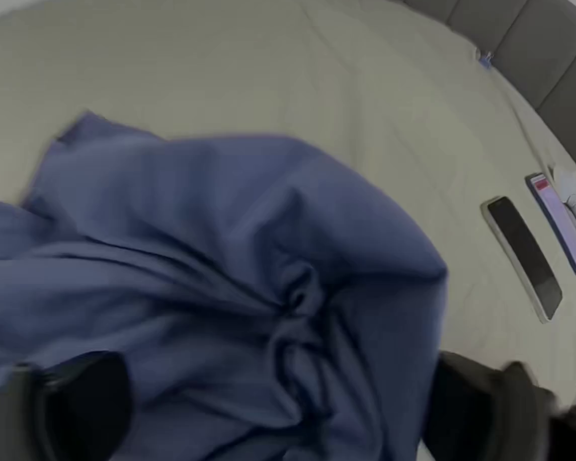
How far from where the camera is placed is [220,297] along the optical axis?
0.463 feet

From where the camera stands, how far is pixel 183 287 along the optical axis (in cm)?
14.0

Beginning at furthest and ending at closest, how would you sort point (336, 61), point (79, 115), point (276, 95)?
point (336, 61) > point (276, 95) > point (79, 115)

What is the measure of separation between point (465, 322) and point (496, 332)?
0.132 ft

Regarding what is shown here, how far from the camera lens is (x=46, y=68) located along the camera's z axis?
8.36 inches

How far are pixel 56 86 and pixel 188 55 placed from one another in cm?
14.7

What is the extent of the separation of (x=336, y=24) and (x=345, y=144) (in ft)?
1.04

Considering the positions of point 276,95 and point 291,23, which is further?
point 291,23

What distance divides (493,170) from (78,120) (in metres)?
0.44

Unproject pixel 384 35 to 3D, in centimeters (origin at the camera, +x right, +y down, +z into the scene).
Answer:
(18.2, -35.4, 42.8)

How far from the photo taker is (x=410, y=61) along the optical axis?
388 mm

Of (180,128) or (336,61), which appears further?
(336,61)

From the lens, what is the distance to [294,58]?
298 mm

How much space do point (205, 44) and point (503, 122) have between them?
48.0 centimetres

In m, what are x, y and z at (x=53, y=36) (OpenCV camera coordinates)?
(-0.342, -0.285, 0.256)

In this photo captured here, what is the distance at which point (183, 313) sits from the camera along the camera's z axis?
0.448ft

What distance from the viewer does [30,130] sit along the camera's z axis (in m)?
0.17

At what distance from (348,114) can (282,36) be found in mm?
175

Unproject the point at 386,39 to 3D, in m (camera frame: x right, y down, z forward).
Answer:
(0.182, -0.337, 0.418)

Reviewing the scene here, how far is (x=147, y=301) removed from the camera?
0.13 metres

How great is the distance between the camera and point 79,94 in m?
0.20

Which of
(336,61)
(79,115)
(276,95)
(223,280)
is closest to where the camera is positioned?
(223,280)

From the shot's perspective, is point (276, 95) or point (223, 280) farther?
point (276, 95)
